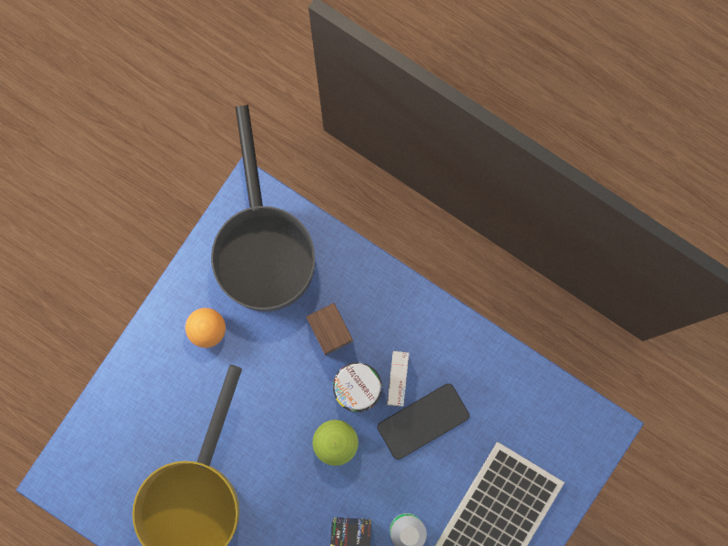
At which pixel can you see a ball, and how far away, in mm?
(205,328), 3084 mm

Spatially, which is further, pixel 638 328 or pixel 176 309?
pixel 638 328

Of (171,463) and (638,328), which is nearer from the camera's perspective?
(171,463)

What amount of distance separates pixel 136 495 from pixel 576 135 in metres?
1.508

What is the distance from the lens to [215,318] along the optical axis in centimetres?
309.4

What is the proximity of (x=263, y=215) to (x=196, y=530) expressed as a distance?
21.18 inches

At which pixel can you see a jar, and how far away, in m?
(357,387), 3.041 m

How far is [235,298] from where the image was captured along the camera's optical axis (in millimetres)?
3118

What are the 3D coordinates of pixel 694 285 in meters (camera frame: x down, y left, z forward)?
(0.020, -0.542, 3.079)

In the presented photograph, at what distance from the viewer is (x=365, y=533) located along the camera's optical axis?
2.905 m

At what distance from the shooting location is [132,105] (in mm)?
4107

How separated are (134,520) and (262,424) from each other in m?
0.272

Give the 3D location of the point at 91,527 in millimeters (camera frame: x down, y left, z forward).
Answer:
(423, 453, 3121)

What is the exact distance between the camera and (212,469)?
9.959 feet

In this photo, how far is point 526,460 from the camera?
3.118 meters

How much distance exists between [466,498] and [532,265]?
3.320ft

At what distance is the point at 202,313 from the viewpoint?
3.095 metres

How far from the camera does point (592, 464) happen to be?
3.131m
